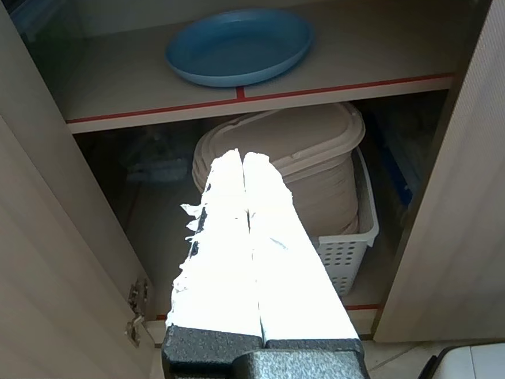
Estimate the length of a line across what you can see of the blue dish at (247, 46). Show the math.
Real span: about 19.3 cm
Endpoints: (166, 58), (312, 37)
Apparent span = sqrt((312 - 166)^2 + (58 - 37)^2) = 148 px
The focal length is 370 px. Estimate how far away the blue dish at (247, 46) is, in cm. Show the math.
Depth = focal length * real span / apparent span = 370 * 19.3 / 148 = 48.2 cm
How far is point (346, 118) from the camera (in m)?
0.52
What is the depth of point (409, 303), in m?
0.55
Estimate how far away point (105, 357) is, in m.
0.52
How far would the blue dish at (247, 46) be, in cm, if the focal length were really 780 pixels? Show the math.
Depth = focal length * real span / apparent span = 780 * 19.3 / 148 = 101.7 cm
